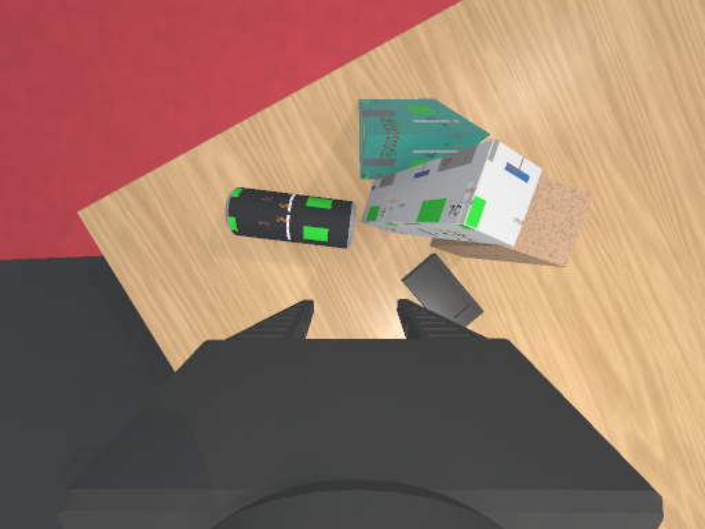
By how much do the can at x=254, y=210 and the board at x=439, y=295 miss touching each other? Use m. 0.076 m
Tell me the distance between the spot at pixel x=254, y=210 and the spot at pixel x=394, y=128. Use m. 0.154 m
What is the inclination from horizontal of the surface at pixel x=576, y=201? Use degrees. 0°
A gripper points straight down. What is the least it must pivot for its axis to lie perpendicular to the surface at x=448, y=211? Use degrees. 71°
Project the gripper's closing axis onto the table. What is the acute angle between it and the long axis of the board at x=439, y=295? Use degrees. 50°
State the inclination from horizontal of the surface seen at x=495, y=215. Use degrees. 19°
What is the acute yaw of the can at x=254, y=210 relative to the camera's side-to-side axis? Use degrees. 7°
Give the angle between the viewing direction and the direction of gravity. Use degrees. 4°
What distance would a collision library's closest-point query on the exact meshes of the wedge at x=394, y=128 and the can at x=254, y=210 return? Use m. 0.032 m
